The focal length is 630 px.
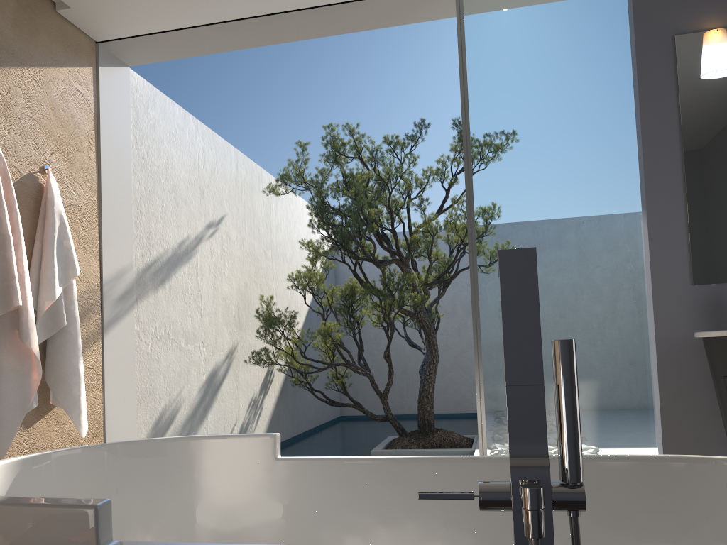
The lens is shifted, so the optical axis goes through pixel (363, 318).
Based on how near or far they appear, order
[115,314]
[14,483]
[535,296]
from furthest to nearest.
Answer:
[115,314], [14,483], [535,296]

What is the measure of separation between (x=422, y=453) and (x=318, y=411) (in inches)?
106

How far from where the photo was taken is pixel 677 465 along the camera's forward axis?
64.7 inches

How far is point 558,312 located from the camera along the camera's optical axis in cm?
335

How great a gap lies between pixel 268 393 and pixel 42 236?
3556 mm

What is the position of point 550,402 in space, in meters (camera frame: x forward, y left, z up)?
(3.34, -1.00, -0.45)

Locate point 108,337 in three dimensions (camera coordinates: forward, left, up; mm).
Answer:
(3961, 1610, -122)

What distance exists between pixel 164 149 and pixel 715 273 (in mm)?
3818

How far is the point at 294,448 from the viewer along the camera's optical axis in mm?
6788

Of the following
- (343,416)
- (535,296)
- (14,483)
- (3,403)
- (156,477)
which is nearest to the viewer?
(535,296)

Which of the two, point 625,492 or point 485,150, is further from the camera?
point 485,150

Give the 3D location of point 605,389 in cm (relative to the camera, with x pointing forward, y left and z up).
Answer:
(329, -127, -37)

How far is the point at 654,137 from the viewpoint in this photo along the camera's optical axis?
3.18 m

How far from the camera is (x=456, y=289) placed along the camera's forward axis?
930 centimetres

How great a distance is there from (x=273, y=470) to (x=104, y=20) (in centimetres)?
319

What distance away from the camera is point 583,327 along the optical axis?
332cm

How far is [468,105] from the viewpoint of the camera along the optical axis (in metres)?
3.50

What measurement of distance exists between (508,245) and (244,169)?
3.69m

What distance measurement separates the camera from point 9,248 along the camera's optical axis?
3038 mm

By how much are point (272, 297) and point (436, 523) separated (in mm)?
4483

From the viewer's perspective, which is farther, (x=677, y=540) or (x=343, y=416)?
(x=343, y=416)

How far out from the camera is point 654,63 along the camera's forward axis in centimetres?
320

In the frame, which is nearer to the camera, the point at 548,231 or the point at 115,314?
the point at 548,231
